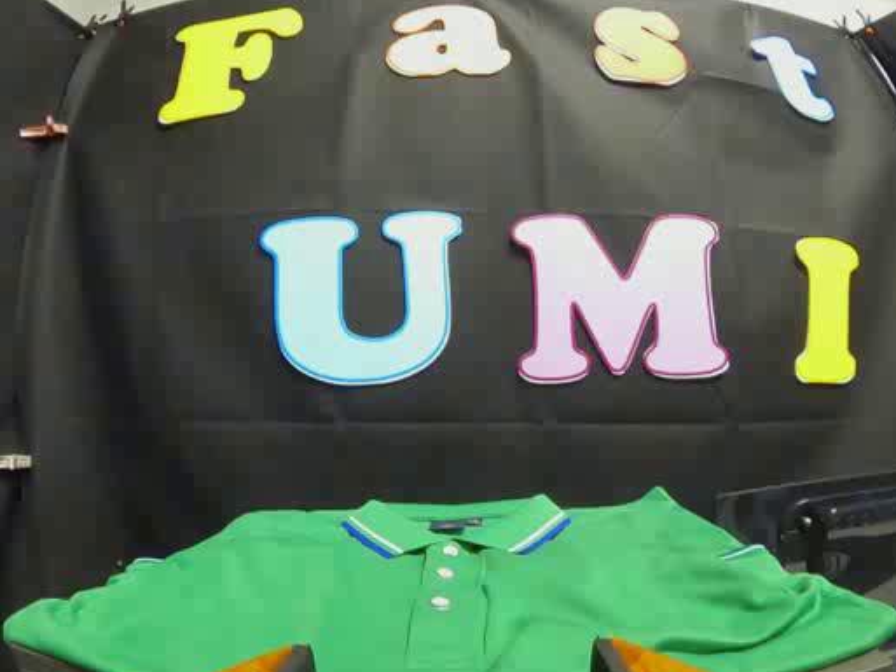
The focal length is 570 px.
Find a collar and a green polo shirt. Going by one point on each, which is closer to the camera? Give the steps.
Collar: at (526, 522), depth ≈ 38.7 cm
Green polo shirt: at (449, 604), depth ≈ 26.9 cm
Comparison: 26.9 < 38.7
Closer: green polo shirt
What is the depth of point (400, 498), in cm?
92.0
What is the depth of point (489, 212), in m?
0.903
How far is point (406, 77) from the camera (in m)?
0.878
